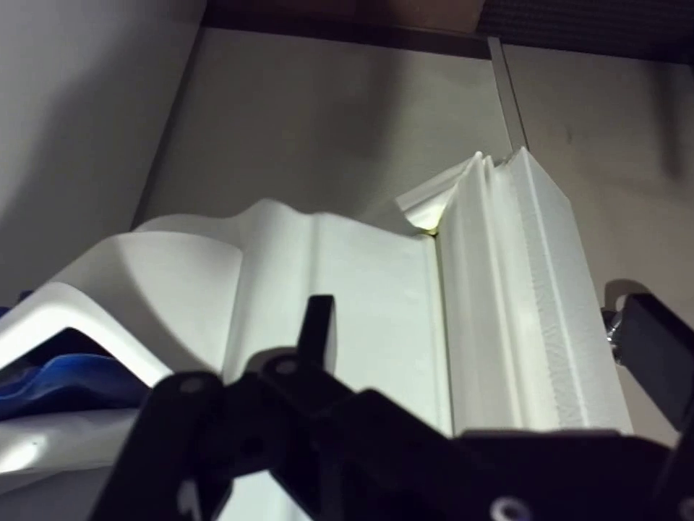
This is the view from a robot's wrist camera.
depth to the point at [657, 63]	1.592 metres.
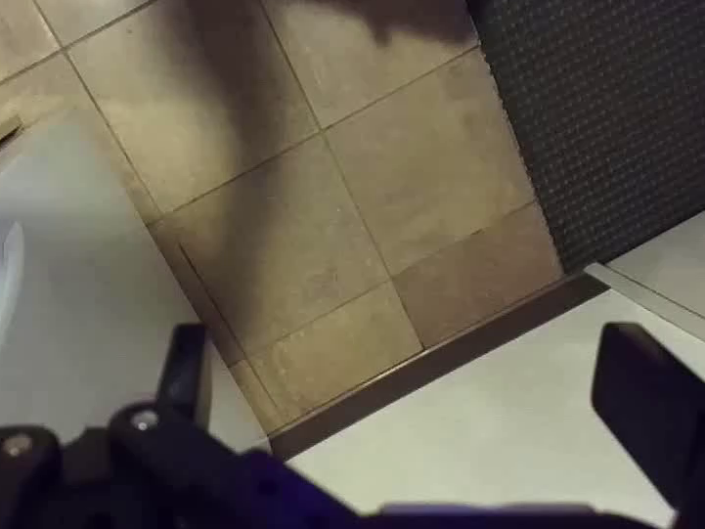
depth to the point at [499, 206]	1.406 metres.
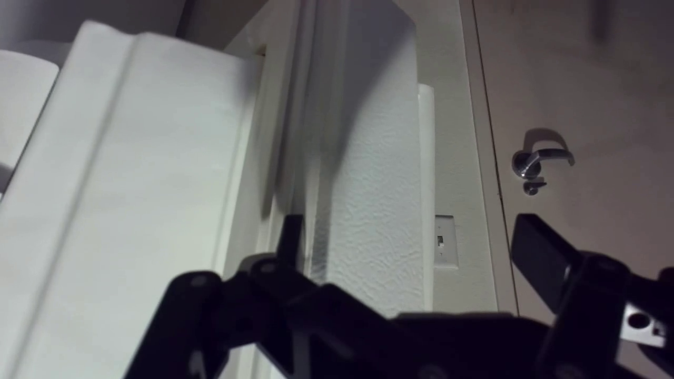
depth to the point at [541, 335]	0.090 metres.
